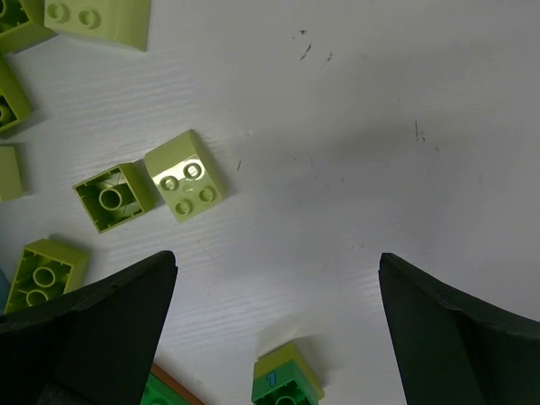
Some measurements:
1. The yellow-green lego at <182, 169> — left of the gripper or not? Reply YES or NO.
YES
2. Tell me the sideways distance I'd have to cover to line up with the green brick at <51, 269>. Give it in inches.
5.5 in left
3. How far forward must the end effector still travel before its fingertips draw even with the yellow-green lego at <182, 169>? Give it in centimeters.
7.0 cm
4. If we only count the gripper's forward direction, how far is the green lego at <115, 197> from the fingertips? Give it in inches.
2.5 in
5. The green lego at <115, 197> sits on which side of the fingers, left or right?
Left
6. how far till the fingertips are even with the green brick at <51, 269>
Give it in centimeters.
3.0 cm
